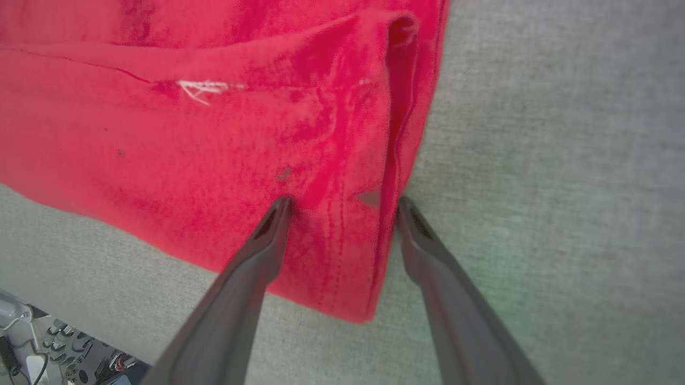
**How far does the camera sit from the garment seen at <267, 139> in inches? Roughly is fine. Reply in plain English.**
I'd estimate 4 inches.

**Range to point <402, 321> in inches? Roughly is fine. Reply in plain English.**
The depth is 4 inches.

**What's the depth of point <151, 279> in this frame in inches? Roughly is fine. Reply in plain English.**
Its depth is about 5 inches.

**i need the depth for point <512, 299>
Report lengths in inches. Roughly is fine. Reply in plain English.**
Depth: 4 inches.

